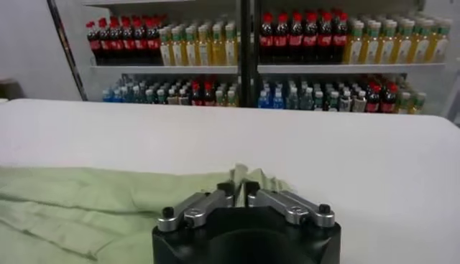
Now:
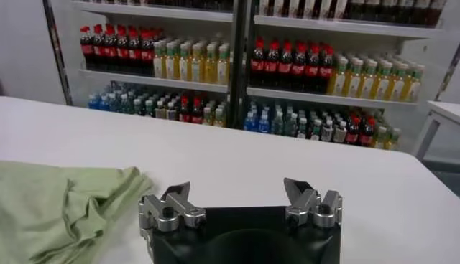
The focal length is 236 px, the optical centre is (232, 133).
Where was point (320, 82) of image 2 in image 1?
[334, 51]
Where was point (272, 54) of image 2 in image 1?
[281, 28]
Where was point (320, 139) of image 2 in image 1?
[338, 111]
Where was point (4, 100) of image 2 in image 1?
[23, 101]
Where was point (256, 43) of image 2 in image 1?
[264, 17]
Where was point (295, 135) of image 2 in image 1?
[312, 110]
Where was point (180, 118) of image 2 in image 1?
[192, 104]
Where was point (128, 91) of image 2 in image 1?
[139, 83]
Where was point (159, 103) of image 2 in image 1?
[170, 91]
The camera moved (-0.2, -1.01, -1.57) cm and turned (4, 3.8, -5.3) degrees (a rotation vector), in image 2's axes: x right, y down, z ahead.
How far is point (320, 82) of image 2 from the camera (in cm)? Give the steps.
Same point in image 1: (334, 51)
Lens distortion: small
Corrected for the turn = (334, 51) rotated by (-4, -3.8, 5.3) degrees = (320, 79)
Parallax in y = 79 − 82 = -3 px, too small to triangulate
Depth by eye ≈ 125.7 cm
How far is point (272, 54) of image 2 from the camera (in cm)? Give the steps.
Same point in image 1: (281, 28)
Lens distortion: small
Corrected for the turn = (281, 28) rotated by (-4, -3.8, 5.3) degrees = (272, 52)
Parallax in y = 52 − 54 = -2 px, too small to triangulate
Depth by eye ≈ 123.6 cm
